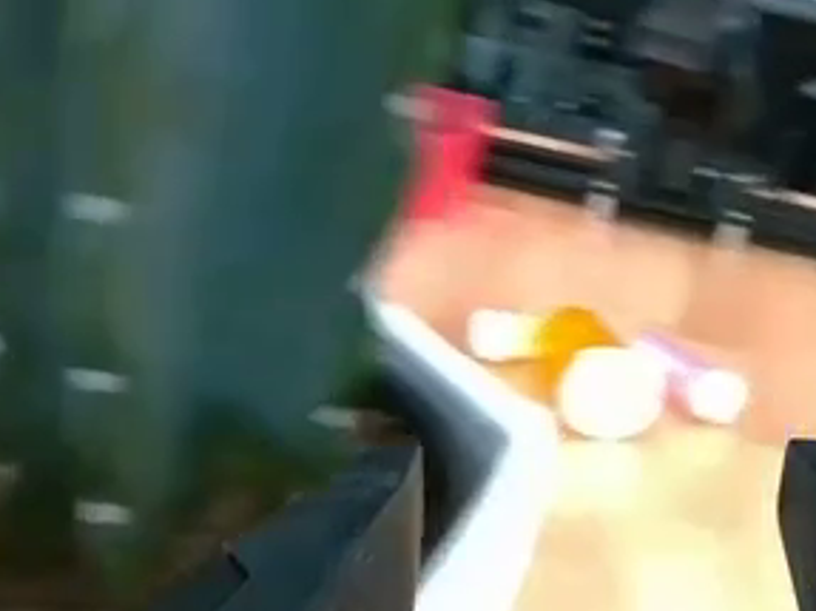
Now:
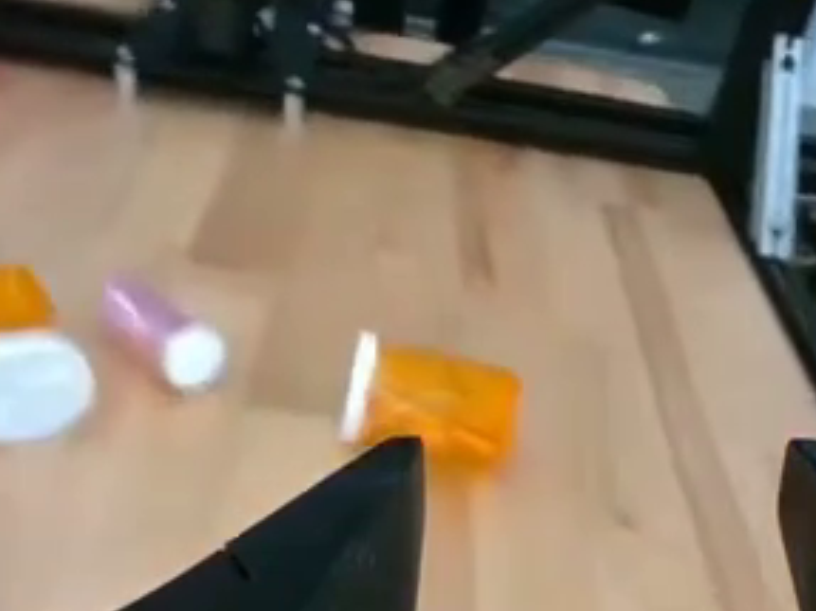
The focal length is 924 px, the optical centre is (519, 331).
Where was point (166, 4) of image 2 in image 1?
[625, 154]
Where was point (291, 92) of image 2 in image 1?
[731, 223]
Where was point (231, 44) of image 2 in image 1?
[687, 184]
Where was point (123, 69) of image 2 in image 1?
[603, 197]
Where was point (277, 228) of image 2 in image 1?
[740, 321]
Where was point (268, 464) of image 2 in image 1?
hidden
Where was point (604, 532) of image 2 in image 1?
out of view
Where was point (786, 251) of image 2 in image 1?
out of view
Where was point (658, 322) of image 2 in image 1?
out of view
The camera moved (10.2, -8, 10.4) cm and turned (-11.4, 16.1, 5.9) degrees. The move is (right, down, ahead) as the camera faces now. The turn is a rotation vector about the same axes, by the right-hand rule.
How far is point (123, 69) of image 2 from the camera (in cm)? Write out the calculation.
In image 1: (603, 197)
Lens distortion: small
With the camera's turn undone = (603, 197) rotated by (11.4, -16.1, -5.9) degrees = (313, 1)
Parallax in x = 313 − 123 = 190 px
Pixels from centre = 313 − 519 = -206 px
Depth = (focal length × move right − pixels from centre × move ahead) ÷ parallax = (924 × 10.2 − (-206) × 10.4) ÷ 190 = (9424.8 − (-2142.4)) ÷ 190 = 11567.2 ÷ 190 = 60.9 cm
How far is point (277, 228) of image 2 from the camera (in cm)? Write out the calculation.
In image 1: (740, 321)
Lens distortion: small
With the camera's turn undone = (740, 321) rotated by (11.4, -16.1, -5.9) degrees = (466, 127)
Parallax in x = 466 − 277 = 189 px
Pixels from centre = 466 − 519 = -53 px
Depth = (focal length × move right − pixels from centre × move ahead) ÷ parallax = (924 × 10.2 − (-53) × 10.4) ÷ 189 = (9424.8 − (-551.2)) ÷ 189 = 9976 ÷ 189 = 52.8 cm
